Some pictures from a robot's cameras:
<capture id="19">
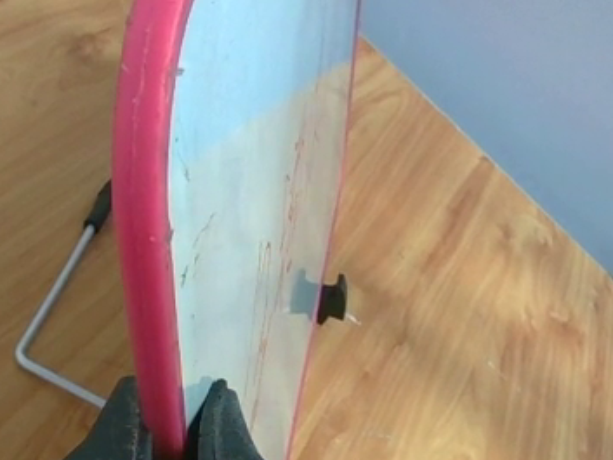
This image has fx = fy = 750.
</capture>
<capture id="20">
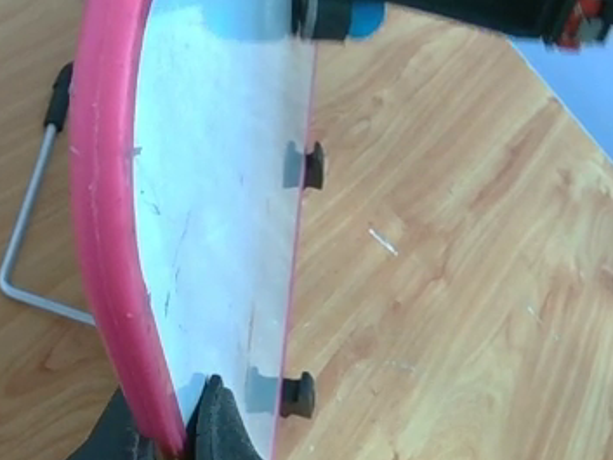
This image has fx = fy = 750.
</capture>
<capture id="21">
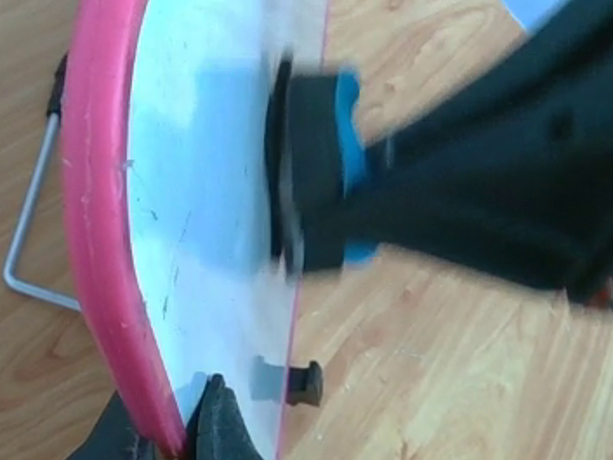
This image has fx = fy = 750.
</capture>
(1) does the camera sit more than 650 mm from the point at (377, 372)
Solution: No
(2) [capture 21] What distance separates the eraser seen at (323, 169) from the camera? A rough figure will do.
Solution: 220 mm
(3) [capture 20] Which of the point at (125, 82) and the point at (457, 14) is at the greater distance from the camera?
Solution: The point at (457, 14)
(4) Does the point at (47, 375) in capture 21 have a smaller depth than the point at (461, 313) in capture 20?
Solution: Yes
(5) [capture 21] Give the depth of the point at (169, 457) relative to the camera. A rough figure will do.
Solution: 107 mm
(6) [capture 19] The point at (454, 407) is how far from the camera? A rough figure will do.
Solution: 536 mm
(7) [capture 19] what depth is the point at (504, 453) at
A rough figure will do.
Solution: 542 mm
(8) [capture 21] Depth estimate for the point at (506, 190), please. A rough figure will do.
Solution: 219 mm
